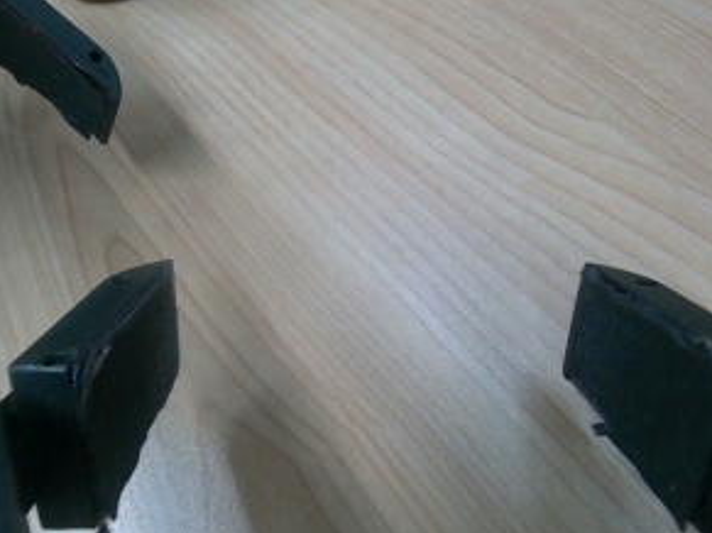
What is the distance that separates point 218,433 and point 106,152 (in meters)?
0.102

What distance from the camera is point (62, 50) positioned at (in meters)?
0.120

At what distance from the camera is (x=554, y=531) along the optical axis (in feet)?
0.322

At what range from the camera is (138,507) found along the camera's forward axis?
10.4 cm

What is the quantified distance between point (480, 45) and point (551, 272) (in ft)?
0.296

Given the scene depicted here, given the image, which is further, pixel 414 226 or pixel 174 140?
pixel 174 140

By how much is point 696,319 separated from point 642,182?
0.257ft

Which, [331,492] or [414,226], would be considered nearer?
[331,492]

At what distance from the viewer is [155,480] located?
0.107 meters

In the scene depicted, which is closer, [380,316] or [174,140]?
[380,316]

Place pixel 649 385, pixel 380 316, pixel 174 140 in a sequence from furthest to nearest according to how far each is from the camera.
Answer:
pixel 174 140 → pixel 380 316 → pixel 649 385

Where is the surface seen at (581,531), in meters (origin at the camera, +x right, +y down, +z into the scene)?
(0.040, 0.048, 0.098)

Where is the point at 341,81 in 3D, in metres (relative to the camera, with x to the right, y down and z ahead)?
(-0.005, -0.060, 0.174)

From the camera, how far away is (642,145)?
0.488 feet

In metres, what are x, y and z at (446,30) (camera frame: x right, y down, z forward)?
(0.031, -0.081, 0.185)

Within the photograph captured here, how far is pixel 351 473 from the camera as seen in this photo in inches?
4.16

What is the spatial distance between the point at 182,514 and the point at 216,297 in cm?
5.0

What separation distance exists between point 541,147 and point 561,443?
0.269 ft

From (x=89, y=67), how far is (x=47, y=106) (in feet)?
0.242

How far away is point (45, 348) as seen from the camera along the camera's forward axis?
2.41 inches

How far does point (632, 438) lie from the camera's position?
0.081m

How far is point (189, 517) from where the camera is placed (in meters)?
0.103

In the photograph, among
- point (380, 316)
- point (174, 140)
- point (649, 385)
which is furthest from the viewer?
point (174, 140)
